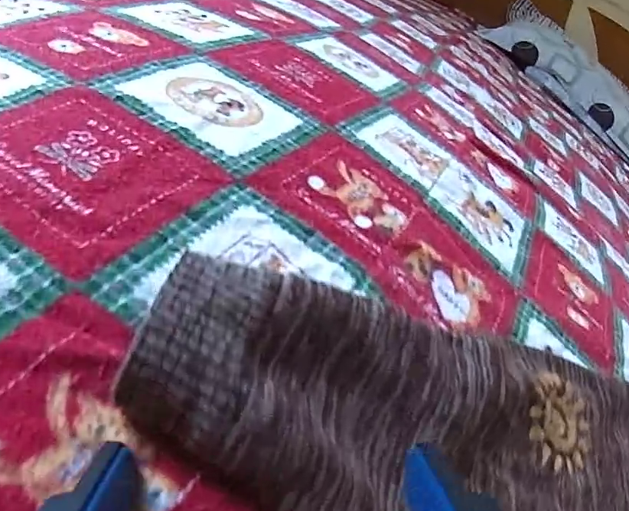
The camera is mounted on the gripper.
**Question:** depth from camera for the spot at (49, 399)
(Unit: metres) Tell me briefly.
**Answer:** Approximately 0.103 meters.

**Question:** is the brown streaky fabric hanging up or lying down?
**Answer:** it's lying down, spread out on the patterned bedding.

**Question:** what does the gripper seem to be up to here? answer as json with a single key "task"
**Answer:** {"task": "handling a piece of clothing on a bed, maybe to fold it"}

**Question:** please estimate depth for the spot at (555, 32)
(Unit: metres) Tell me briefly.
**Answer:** Maybe 1.173 meters.

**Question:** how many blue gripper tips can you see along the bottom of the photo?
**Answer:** there are two blue gripper tips.

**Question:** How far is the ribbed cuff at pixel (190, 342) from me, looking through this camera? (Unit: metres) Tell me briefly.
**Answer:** Approximately 0.108 meters.

